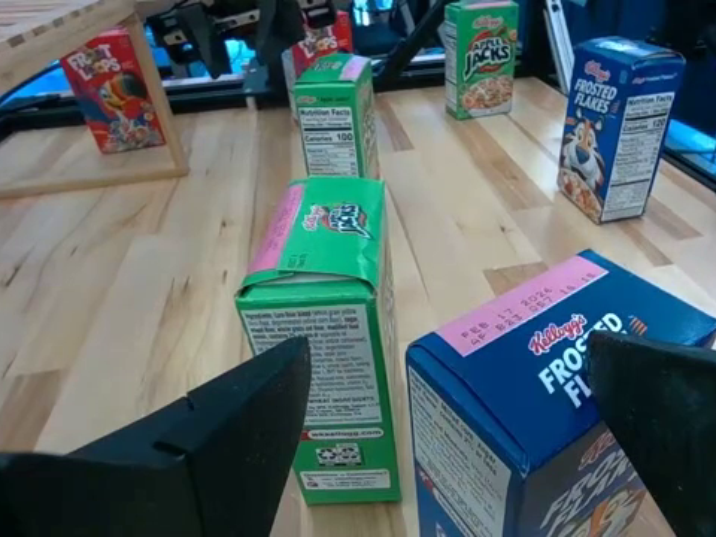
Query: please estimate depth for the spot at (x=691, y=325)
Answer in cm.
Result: About 11.3cm
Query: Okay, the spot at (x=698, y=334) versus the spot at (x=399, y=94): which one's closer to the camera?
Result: The spot at (x=698, y=334)
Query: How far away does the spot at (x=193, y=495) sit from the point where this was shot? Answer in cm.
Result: About 6.3cm
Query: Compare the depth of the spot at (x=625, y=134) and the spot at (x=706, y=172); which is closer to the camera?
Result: The spot at (x=625, y=134)
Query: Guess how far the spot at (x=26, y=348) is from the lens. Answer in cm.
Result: About 32.5cm
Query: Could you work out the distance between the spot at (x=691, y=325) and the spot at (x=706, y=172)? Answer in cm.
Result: About 39.2cm
